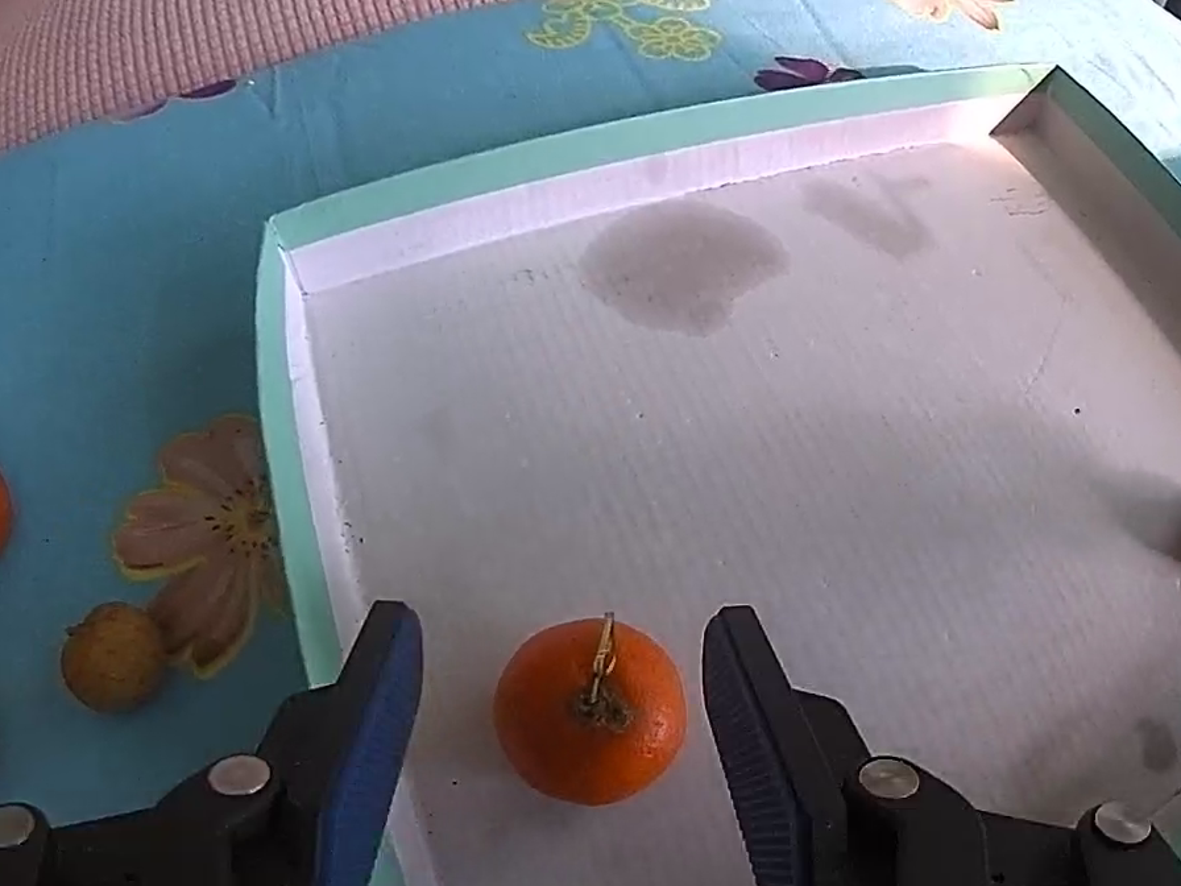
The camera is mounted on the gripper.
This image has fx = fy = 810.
From this photo, how wide is the orange located at (588, 703), in metres? -> 0.04 m
Please tell me the depth of the small brown round fruit located at (112, 662) as seen from the camera. I need it in metres. -> 0.16 m
what is distance of the blue floral cloth to the camera
I need it in metres. -> 0.25 m
